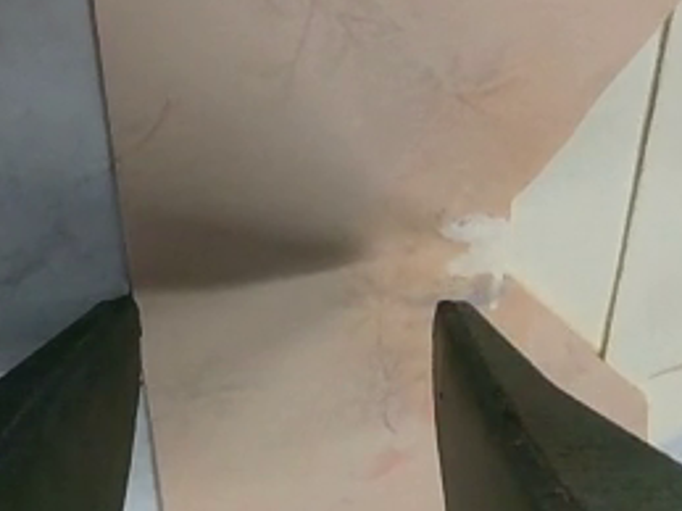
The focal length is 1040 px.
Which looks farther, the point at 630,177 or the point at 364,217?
the point at 630,177

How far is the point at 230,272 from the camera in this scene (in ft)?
0.506

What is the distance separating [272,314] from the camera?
6.43 inches

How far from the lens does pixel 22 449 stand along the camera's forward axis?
3.63 inches

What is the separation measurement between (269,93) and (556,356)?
0.094 m

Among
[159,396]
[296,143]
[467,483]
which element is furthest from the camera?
[159,396]

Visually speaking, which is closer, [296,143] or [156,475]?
[296,143]

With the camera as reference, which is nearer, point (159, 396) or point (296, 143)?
point (296, 143)

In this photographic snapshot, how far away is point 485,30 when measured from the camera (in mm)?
146

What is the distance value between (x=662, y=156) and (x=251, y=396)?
0.082 meters

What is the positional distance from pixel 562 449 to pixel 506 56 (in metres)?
0.076

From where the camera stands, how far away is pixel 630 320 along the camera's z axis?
0.207m

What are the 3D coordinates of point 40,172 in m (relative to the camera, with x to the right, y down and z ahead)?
(-0.038, -0.011, 0.132)

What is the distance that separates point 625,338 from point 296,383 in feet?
0.241

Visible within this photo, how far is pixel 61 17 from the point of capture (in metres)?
0.120

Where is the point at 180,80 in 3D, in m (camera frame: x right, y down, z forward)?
(-0.021, -0.022, 0.131)

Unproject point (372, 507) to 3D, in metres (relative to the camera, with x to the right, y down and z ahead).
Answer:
(0.006, 0.050, 0.208)

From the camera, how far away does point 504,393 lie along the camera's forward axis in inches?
4.14

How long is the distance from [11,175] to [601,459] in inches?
3.19

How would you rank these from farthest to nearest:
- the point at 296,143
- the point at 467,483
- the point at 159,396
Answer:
1. the point at 159,396
2. the point at 296,143
3. the point at 467,483

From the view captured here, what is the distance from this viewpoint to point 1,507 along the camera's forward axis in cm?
8.7

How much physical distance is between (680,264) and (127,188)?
0.377 feet

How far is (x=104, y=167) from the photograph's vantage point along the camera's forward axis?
135 mm
